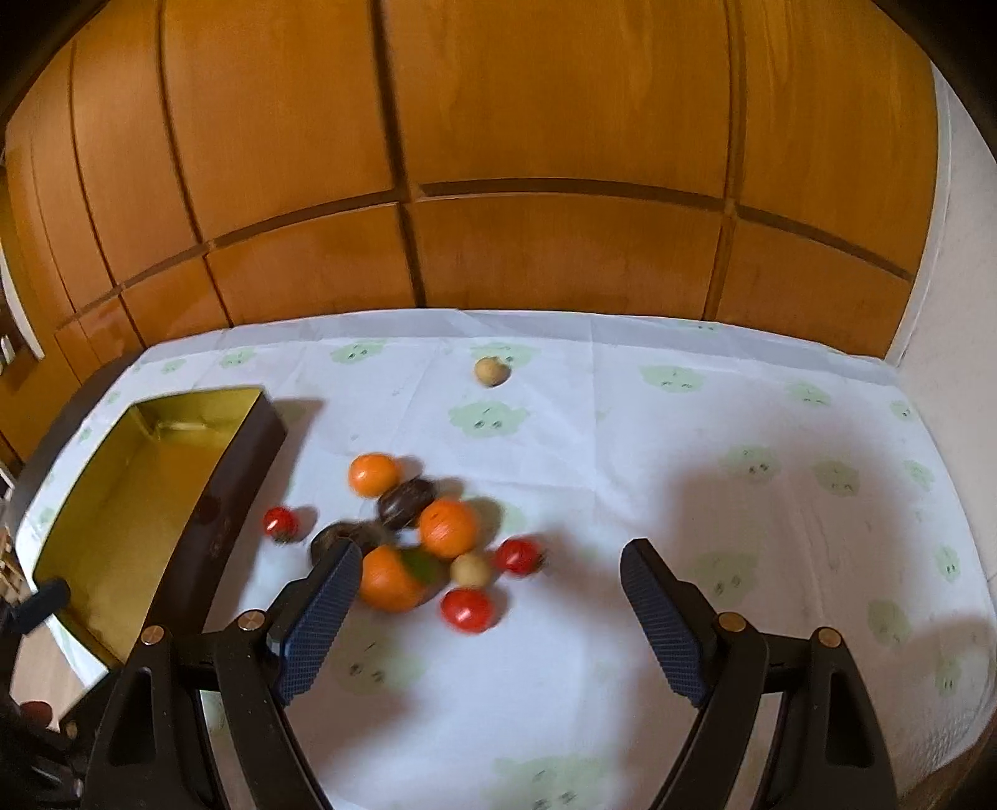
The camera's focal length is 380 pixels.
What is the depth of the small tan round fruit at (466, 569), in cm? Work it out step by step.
Actual size: about 2.5 cm
Endpoints: (450, 569), (492, 569)
Size in the image = 492 - 450 = 42 px
Distance from the camera = focal length * actual size / size in the image = 380 * 2.5 / 42 = 22.6 cm
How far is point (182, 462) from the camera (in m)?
0.32
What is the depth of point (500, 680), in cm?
18.5
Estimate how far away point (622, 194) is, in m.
0.35
